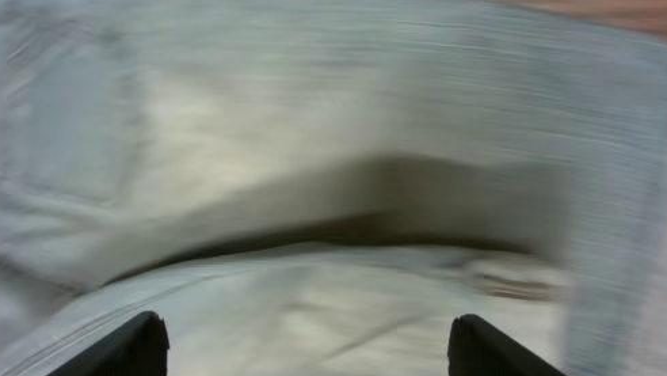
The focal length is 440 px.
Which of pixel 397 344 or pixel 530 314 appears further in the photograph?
pixel 397 344

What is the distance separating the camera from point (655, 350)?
0.760ft

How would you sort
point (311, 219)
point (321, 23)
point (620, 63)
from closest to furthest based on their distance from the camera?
1. point (620, 63)
2. point (321, 23)
3. point (311, 219)

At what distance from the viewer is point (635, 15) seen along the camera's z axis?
202 millimetres

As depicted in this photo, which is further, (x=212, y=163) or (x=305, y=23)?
(x=212, y=163)

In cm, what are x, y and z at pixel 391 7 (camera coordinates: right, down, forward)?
(2.9, -9.3, 22.6)

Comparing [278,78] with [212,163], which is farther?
[212,163]

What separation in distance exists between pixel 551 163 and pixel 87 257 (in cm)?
31.0

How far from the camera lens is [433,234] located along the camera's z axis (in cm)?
24.7

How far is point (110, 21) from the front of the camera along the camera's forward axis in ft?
0.879

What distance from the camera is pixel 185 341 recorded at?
30.8cm

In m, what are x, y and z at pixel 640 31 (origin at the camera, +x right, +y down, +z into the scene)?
(0.138, -0.070, 0.203)

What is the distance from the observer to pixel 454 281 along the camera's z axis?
9.84 inches

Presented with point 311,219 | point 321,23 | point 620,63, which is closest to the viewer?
point 620,63

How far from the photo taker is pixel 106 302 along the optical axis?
1.040 feet

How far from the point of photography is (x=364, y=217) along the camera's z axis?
0.836 ft

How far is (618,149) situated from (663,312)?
0.085 meters

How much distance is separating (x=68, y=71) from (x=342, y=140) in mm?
195

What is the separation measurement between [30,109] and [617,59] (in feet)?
1.179

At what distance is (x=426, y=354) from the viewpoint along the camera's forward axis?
0.264 m

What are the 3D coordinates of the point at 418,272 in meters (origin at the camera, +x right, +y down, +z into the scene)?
(0.047, 0.048, 0.254)

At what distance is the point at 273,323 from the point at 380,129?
5.64 inches

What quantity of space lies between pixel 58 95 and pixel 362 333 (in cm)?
25.8
